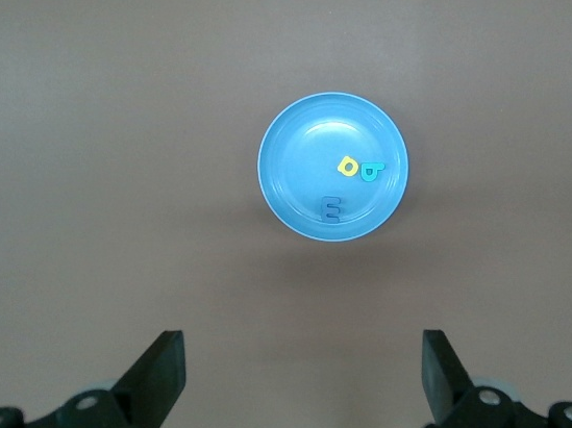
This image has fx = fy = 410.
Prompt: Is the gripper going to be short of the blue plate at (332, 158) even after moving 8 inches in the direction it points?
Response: yep

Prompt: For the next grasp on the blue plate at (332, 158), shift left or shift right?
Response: right

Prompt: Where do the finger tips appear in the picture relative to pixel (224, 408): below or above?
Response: above

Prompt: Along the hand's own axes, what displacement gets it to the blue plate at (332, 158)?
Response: right by 0.5 inches, up by 2.6 inches, forward by 15.4 inches

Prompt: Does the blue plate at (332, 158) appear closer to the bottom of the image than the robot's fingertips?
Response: nope

